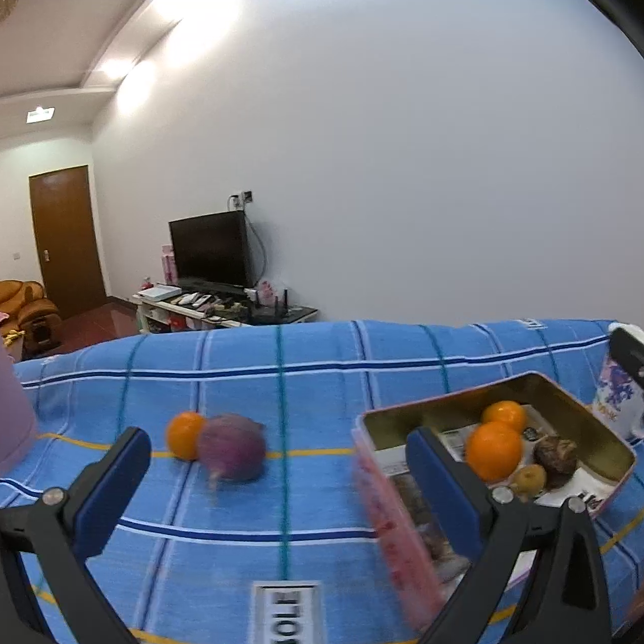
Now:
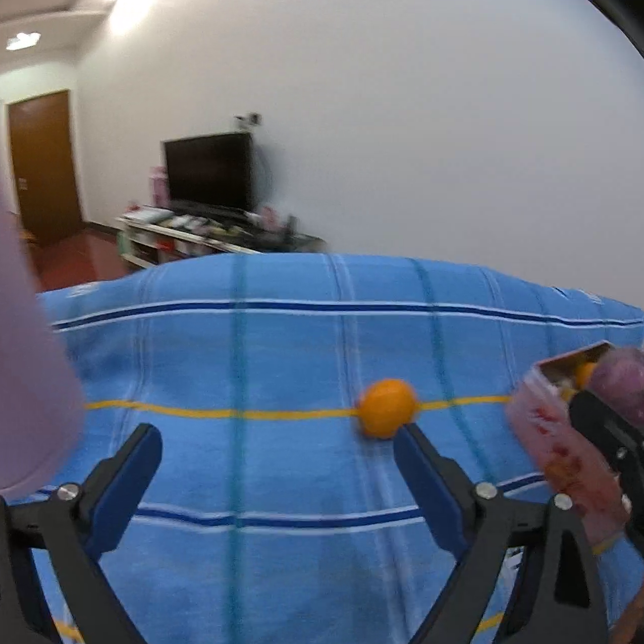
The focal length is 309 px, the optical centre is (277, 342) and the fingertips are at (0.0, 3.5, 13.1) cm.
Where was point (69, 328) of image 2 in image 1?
[33, 387]
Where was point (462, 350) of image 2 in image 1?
[309, 406]
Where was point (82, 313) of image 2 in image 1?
[44, 376]
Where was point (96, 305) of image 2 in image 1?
[53, 372]
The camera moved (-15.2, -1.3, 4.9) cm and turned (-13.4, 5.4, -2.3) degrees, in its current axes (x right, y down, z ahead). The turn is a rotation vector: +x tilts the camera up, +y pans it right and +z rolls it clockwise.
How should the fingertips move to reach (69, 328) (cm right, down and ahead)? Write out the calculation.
Match in image 1: (33, 387)
Lens distortion: too large to triangulate
Depth by eye ≈ 23.3 cm
Right of the camera ≈ -18.7 cm
Down from the camera ≈ -1.2 cm
From the fingertips = (right, down, depth) - fingertips = (-18.7, -1.2, 23.3) - (0.0, 3.5, 13.1) = (-18.7, -4.7, 10.2) cm
Is that point where the fingertips would close? no
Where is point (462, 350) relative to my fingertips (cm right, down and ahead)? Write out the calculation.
Match in image 1: (309, 406)
Lens distortion: too large to triangulate
Depth by eye ≈ 22.4 cm
Right of the camera ≈ 15.4 cm
Down from the camera ≈ 0.6 cm
From the fingertips = (right, down, depth) - fingertips = (15.4, 0.6, 22.4) - (0.0, 3.5, 13.1) = (15.4, -2.9, 9.3) cm
Is that point where the fingertips would close? no
